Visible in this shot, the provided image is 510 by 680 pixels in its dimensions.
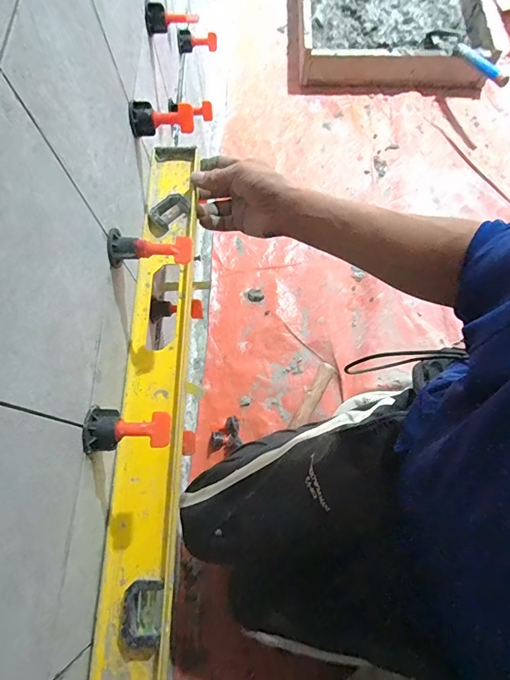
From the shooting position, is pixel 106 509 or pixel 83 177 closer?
pixel 83 177

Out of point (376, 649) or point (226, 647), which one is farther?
point (226, 647)

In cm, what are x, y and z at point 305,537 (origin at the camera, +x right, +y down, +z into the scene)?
(6.6, 25.7, 50.4)

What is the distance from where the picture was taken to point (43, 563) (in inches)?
8.78

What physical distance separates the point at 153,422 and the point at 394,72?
120.5cm

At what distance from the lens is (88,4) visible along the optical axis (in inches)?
11.13

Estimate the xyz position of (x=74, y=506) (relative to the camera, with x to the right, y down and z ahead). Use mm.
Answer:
(-121, 111, 260)

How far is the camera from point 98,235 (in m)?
0.296

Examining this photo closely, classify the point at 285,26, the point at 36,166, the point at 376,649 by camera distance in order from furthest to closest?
the point at 285,26 → the point at 376,649 → the point at 36,166

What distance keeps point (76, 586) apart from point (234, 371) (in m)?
0.576

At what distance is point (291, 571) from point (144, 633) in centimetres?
27.6

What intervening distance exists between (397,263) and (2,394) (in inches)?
13.80

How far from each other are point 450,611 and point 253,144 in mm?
1036

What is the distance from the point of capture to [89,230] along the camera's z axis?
11.10 inches

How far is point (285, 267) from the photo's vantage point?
0.916 m

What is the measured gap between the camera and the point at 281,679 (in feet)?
2.215

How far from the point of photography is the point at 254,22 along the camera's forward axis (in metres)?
1.219

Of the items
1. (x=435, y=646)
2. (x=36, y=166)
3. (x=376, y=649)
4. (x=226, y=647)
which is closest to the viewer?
(x=36, y=166)

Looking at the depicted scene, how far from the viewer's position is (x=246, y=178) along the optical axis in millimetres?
398

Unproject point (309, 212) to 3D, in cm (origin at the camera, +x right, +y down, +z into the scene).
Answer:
(5.6, -12.9, 39.5)

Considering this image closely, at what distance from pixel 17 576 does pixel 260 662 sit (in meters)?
0.662

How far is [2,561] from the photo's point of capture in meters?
0.187

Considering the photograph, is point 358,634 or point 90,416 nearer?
point 90,416
